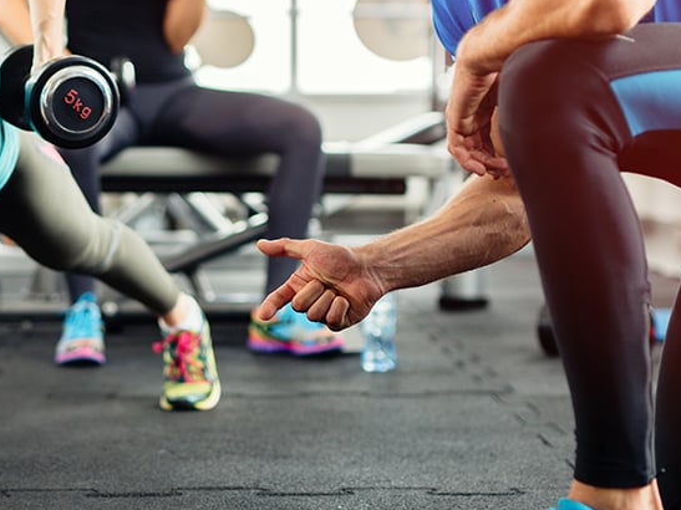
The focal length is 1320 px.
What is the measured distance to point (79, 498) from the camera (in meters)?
1.76

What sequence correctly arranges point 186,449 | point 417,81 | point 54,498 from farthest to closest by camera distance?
1. point 417,81
2. point 186,449
3. point 54,498

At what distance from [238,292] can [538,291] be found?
96 cm

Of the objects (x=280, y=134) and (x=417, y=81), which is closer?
(x=280, y=134)

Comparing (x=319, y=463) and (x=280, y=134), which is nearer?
(x=319, y=463)

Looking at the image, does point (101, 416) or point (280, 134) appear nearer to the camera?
point (101, 416)

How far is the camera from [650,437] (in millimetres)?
1253

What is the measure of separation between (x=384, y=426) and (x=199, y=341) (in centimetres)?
37

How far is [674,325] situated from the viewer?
1.53 m

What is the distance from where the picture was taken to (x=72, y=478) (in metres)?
1.88

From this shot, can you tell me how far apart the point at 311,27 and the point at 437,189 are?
9.69ft

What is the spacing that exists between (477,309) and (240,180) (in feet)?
3.49

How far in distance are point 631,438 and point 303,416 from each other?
1.21 meters

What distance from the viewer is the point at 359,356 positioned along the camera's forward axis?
3098mm

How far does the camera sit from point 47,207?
204cm

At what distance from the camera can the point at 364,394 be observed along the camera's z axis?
2.61m

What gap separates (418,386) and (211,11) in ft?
13.5

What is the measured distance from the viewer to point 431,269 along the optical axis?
1.44m

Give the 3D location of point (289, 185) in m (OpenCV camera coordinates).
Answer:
(-0.12, -0.16, 3.10)

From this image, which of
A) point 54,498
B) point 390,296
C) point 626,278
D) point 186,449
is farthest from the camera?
point 390,296

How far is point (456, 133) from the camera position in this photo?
1338 mm

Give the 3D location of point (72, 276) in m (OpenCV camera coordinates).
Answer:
(-0.60, 0.05, 2.95)

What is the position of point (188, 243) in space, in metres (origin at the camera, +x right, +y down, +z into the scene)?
(-0.47, -0.04, 4.10)
